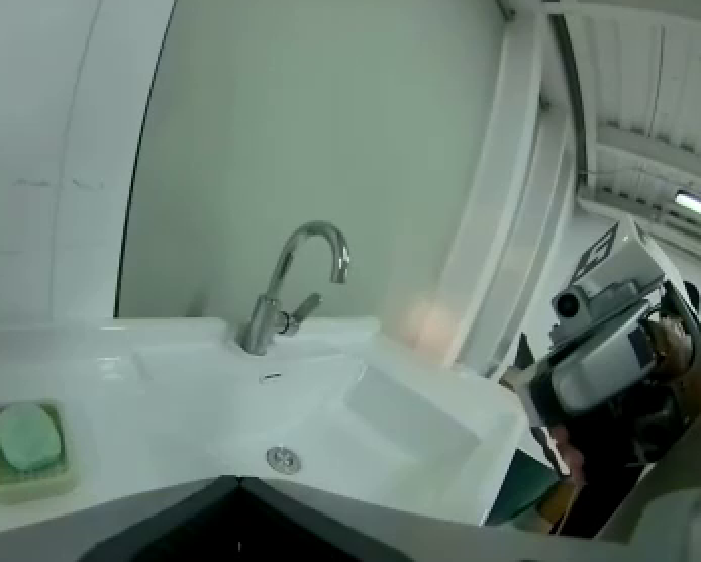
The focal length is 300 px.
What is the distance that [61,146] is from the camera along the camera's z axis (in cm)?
25.3

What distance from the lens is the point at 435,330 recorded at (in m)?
1.702

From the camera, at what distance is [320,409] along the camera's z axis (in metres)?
0.651

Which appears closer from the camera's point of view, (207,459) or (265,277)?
(207,459)

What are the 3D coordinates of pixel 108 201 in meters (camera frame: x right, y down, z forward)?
(-0.306, -0.121, 0.317)

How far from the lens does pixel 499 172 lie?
155.8 centimetres

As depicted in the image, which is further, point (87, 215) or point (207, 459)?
point (207, 459)

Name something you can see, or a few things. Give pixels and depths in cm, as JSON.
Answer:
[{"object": "sink", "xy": [419, 421], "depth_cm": 65.6}, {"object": "soap dish", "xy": [27, 447], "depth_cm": 13.7}]

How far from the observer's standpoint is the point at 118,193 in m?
0.325

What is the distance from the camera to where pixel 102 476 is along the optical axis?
17.8 cm

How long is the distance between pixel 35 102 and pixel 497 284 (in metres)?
2.213

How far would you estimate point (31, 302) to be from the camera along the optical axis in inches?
10.11

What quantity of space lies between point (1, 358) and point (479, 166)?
1.880 meters

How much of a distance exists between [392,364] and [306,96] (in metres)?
0.687

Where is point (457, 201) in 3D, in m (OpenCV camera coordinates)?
(0.509, -0.374, 1.512)

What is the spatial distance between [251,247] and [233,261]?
0.188ft

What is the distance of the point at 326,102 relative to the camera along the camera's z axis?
29.44 inches

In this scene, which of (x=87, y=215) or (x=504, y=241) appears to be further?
(x=504, y=241)
